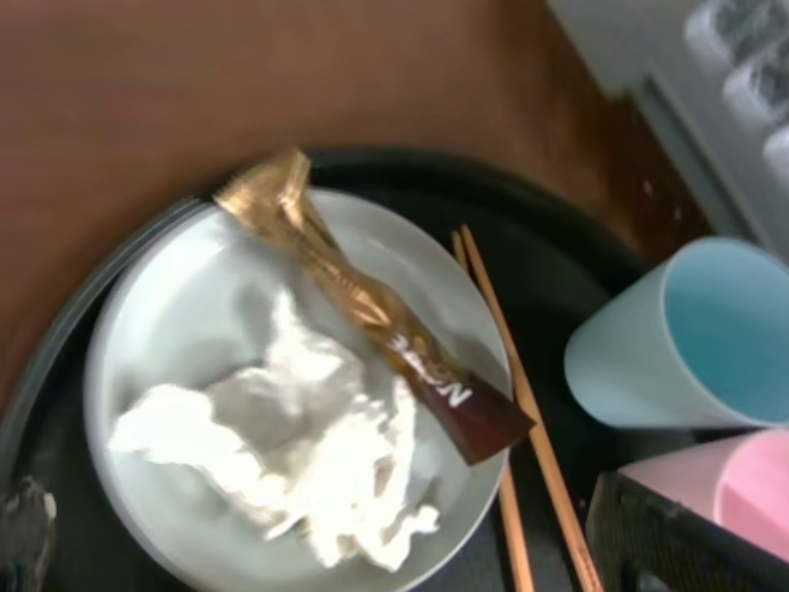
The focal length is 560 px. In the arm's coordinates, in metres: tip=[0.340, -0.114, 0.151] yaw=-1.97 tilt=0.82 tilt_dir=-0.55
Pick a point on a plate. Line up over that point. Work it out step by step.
Plate: at (180, 331)
Going straight down, the gripper lands at: (261, 508)
Gap right in the image ≈ -0.042 m
Gap up in the image ≈ 0.078 m
Image right, in the arm's axes = (cos(yaw), sin(yaw)) = (cos(-1.97), sin(-1.97)) = (-0.389, -0.921)
Image up, in the arm's axes = (-sin(yaw), cos(yaw)) = (0.921, -0.389)
Move = gap right × image right + gap up × image up = -0.042 × (-0.389, -0.921) + 0.078 × (0.921, -0.389) = (0.088, 0.008) m
Target = tip + move = (0.340, -0.114) + (0.088, 0.008) = (0.428, -0.106) m
Length of the move = √(0.088² + 0.008²) = 0.088 m
Lined up already (within 0.02 m)? 0.088 ≥ 0.02, so no
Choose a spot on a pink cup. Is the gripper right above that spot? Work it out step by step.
Pink cup: at (774, 481)
Going straight down, the gripper lands at: (261, 508)
Gap right in the image ≈ 0.211 m
Gap up in the image ≈ 0.012 m
Image right, in the arm's axes = (cos(yaw), sin(yaw)) = (cos(-1.97), sin(-1.97)) = (-0.389, -0.921)
Image up, in the arm's axes = (-sin(yaw), cos(yaw)) = (0.921, -0.389)
Move = gap right × image right + gap up × image up = 0.211 × (-0.389, -0.921) + 0.012 × (0.921, -0.389) = (-0.071, -0.199) m
Target = tip + move = (0.340, -0.114) + (-0.071, -0.199) = (0.269, -0.313) m
Length of the move = √((-0.071)² + (-0.199)²) = 0.211 m
Lined up (within 0.02 m)? 0.211 ≥ 0.02, so no
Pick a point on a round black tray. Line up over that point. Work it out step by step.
Round black tray: at (560, 266)
Going straight down, the gripper lands at: (261, 508)
Gap right in the image ≈ 0.165 m
Gap up in the image ≈ 0.133 m
Image right, in the arm's axes = (cos(yaw), sin(yaw)) = (cos(-1.97), sin(-1.97)) = (-0.389, -0.921)
Image up, in the arm's axes = (-sin(yaw), cos(yaw)) = (0.921, -0.389)
Move = gap right × image right + gap up × image up = 0.165 × (-0.389, -0.921) + 0.133 × (0.921, -0.389) = (0.058, -0.204) m
Target = tip + move = (0.340, -0.114) + (0.058, -0.204) = (0.398, -0.318) m
Length of the move = √(0.058² + (-0.204)²) = 0.212 m
Lined up already (within 0.02 m)? 0.212 ≥ 0.02, so no
